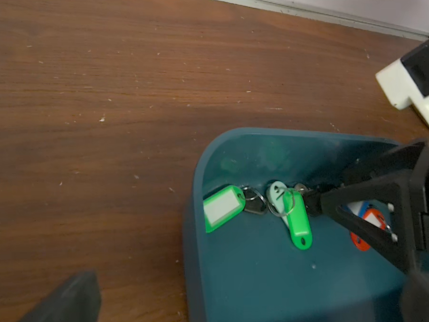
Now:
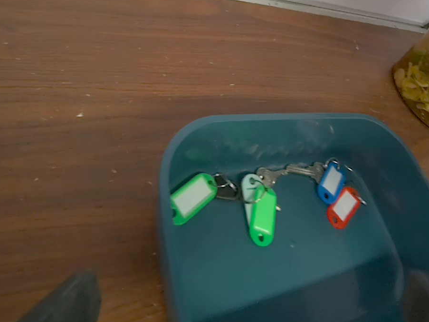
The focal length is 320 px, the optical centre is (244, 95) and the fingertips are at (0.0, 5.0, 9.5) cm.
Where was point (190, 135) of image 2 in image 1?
[221, 146]
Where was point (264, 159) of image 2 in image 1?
[293, 174]
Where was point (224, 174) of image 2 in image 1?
[253, 187]
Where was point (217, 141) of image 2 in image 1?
[247, 154]
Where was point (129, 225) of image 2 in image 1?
[153, 232]
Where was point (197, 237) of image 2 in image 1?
[225, 248]
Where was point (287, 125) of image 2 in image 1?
[315, 142]
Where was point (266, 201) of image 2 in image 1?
[299, 208]
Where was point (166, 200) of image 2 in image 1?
[200, 209]
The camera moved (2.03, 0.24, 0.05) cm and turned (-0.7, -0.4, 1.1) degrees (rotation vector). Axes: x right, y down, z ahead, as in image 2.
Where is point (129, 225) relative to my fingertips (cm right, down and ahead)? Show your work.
Same point in image 1: (153, 232)
Lens distortion: small
Without the rotation = (153, 232) rotated by (0.7, 0.4, -1.1) degrees = (158, 229)
Disparity in x = 158 - 129 = 29 px
Pixels from centre = 158 - 244 = -86 px
Depth = (focal length * move right - pixels from centre * move ahead) / disparity = (320 * 2.03 - (-86) * 0.05) / 29 = (649.6 - (-4.3)) / 29 = 653.9 / 29 = 22.5 cm
Right of the camera: about -8.1 cm
Down from the camera: about 8.5 cm
From the fingertips = (right, down, depth) - fingertips = (-8.1, 8.5, 22.5) - (0.0, 5.0, 9.5) = (-8.1, 3.5, 13.0) cm
Would the fingertips close on that exact spot? no
